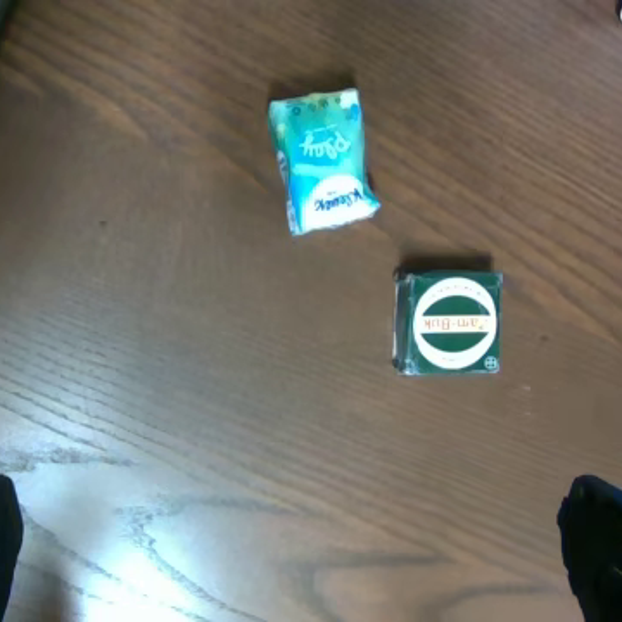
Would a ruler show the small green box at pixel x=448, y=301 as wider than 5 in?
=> no
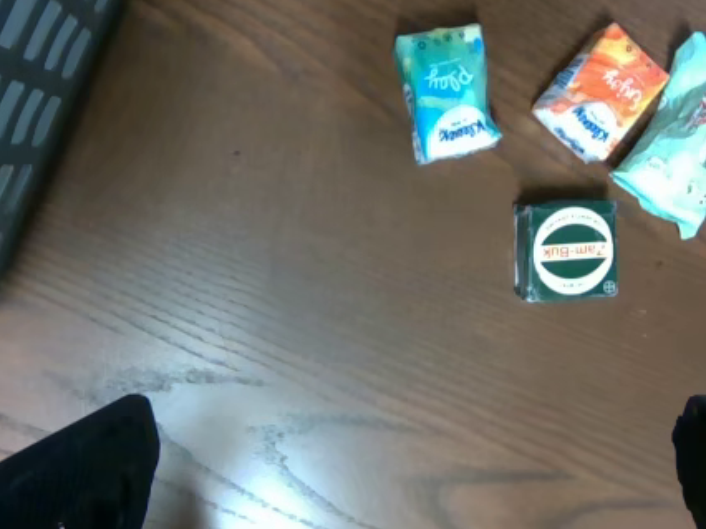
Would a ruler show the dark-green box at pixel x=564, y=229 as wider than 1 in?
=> yes
